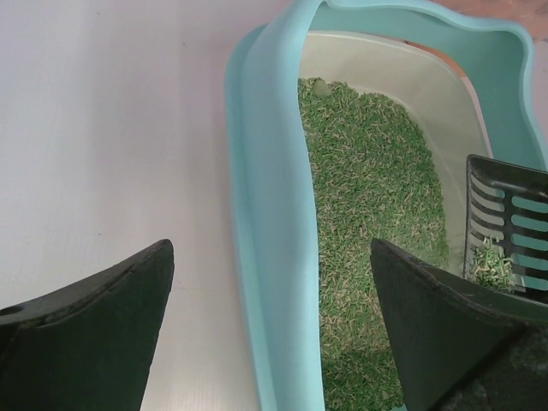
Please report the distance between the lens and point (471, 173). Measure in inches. 10.1in
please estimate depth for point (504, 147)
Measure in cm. 37.2cm
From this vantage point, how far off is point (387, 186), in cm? 43.0cm
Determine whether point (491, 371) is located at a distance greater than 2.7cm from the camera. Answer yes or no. yes
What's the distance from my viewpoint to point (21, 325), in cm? 6.1cm
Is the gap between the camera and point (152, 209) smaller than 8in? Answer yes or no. no
